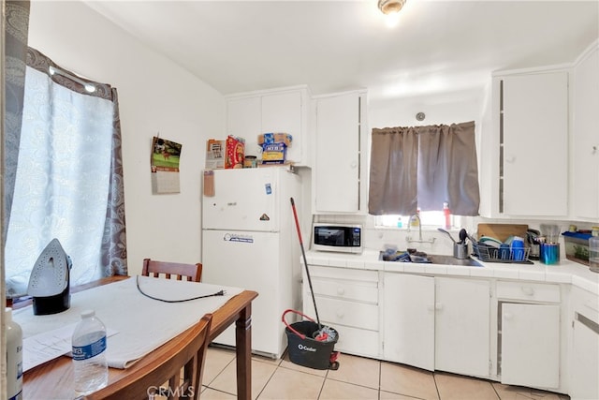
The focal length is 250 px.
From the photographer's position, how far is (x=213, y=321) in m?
0.97

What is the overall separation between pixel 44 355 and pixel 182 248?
4.57 ft

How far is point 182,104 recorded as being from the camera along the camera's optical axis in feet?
6.77

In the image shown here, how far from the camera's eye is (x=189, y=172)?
218cm

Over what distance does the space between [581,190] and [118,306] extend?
2.96m

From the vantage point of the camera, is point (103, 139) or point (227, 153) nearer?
point (103, 139)

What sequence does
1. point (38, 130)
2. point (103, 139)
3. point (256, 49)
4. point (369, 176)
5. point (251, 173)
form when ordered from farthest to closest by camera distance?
point (369, 176) → point (251, 173) → point (256, 49) → point (103, 139) → point (38, 130)

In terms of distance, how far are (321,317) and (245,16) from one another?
228cm

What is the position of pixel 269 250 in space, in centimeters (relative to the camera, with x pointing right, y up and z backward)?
(-25, -42, -208)

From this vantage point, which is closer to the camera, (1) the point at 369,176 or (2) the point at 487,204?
(2) the point at 487,204

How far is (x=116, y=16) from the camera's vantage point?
1503mm

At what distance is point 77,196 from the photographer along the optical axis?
1329mm

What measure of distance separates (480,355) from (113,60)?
320cm

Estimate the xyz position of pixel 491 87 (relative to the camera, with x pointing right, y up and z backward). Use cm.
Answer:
(160, 93, -206)

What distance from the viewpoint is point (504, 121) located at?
6.64 ft

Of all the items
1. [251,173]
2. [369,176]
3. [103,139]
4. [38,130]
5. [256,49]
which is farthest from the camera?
[369,176]

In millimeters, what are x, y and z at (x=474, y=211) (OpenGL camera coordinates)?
(1642, -105, -2326)

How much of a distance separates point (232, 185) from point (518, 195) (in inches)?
93.0

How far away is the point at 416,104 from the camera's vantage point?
2605mm

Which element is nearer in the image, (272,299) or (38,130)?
(38,130)

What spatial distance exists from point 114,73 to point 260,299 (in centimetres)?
191

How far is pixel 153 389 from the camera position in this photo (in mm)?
599

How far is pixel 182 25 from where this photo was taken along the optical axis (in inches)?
61.8
